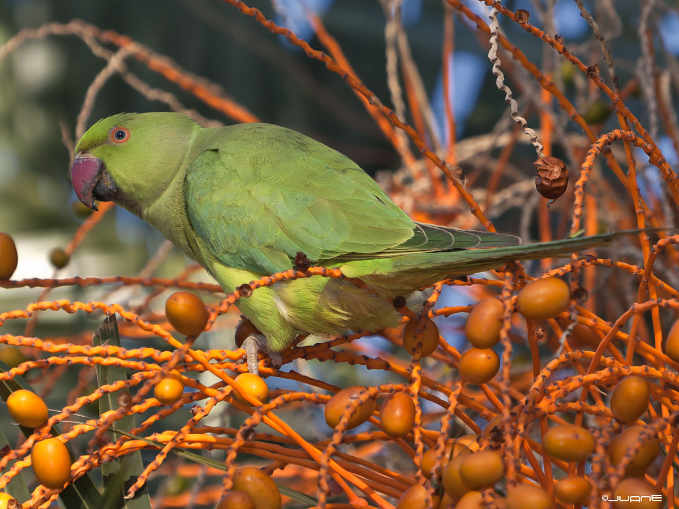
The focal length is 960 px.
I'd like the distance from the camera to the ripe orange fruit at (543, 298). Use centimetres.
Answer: 41.4 centimetres from the camera.
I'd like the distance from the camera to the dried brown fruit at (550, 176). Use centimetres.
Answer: 44.6 centimetres from the camera.
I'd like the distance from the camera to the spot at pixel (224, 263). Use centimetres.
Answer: 63.4 centimetres from the camera.
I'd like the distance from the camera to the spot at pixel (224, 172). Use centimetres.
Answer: 63.5 centimetres from the camera.
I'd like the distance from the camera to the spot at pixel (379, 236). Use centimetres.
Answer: 57.0 centimetres from the camera.
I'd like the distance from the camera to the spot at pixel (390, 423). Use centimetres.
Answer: 43.9 centimetres from the camera.
